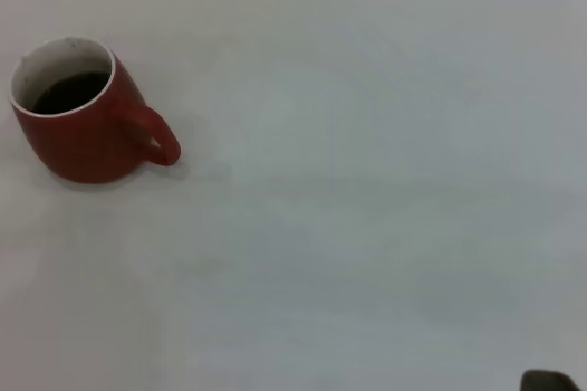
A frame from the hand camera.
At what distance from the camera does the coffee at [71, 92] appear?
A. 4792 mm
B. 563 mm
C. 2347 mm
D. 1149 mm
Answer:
B
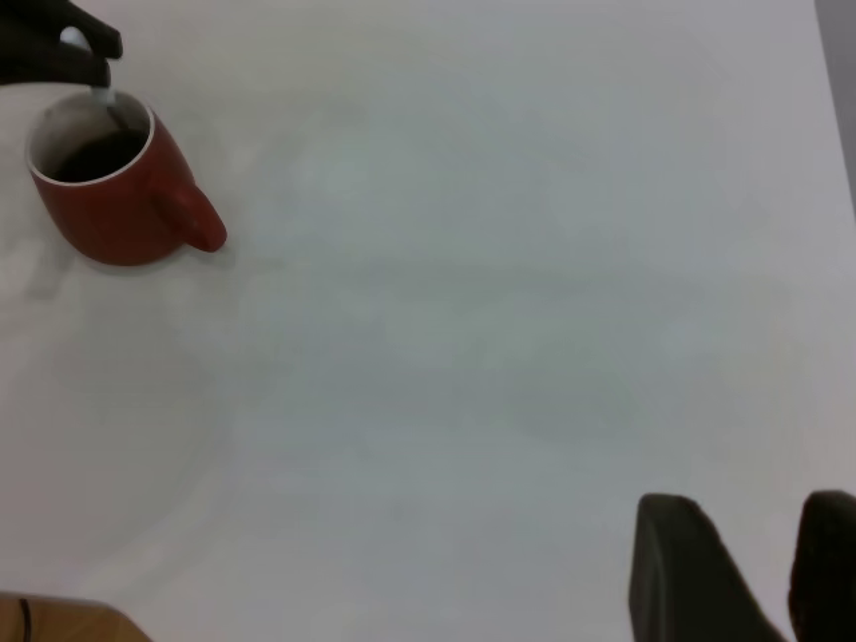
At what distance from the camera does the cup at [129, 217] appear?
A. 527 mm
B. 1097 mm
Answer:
A
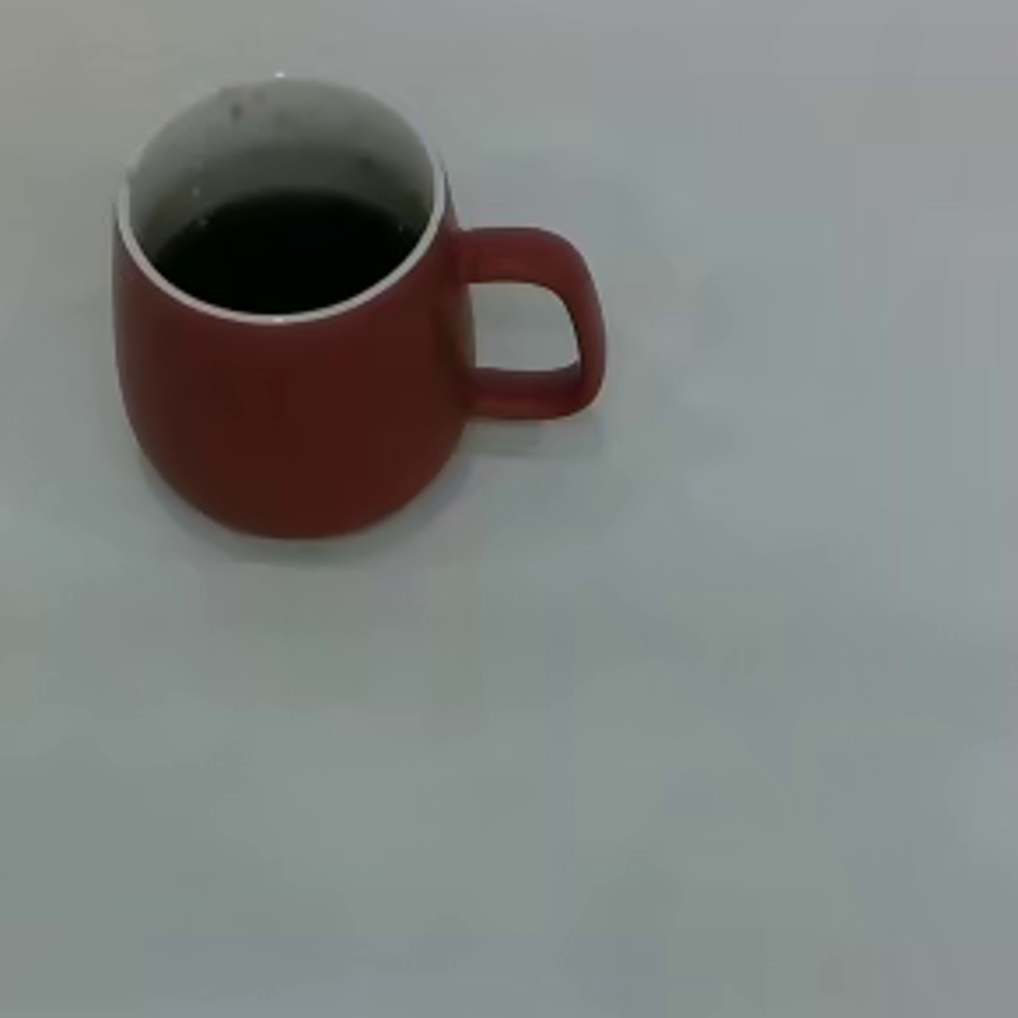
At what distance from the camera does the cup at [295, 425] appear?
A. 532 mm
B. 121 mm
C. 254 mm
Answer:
A
